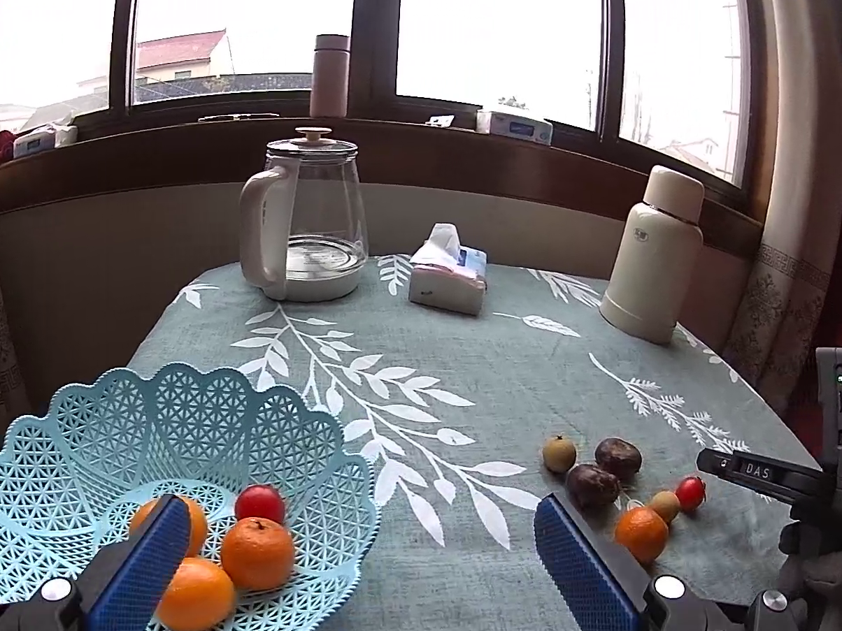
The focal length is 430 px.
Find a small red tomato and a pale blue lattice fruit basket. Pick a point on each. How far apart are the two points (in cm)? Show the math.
Small red tomato: pixel (264, 502), depth ≈ 23.4 cm
Pale blue lattice fruit basket: pixel (117, 442), depth ≈ 25.3 cm
Offset in the image plane ≈ 11.1 cm
Depth offset = 25.3 - 23.4 = 1.9 cm
Distance = √(offset in the image plane² + depth offset²) = √(11.1² + 1.9²) = 11.3 cm
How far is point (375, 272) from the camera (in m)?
0.610
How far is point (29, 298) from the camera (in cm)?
74.4
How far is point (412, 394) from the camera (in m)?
0.373
